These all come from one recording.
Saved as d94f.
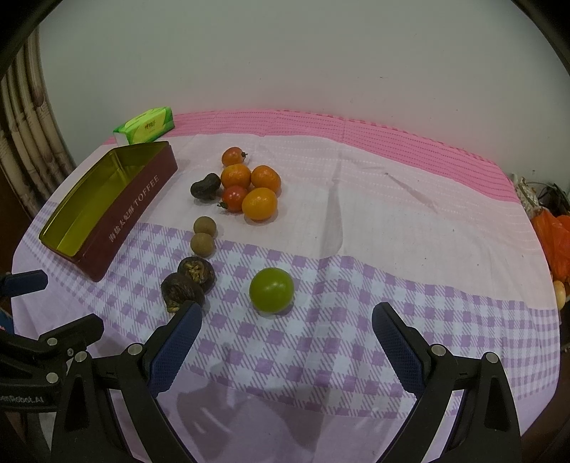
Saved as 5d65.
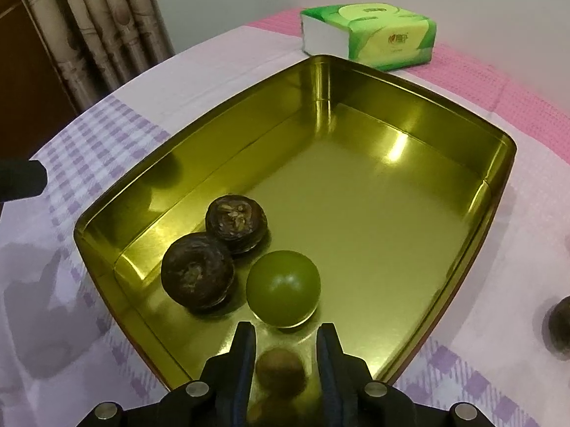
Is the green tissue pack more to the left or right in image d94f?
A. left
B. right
A. left
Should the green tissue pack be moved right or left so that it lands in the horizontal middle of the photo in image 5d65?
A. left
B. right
A. left
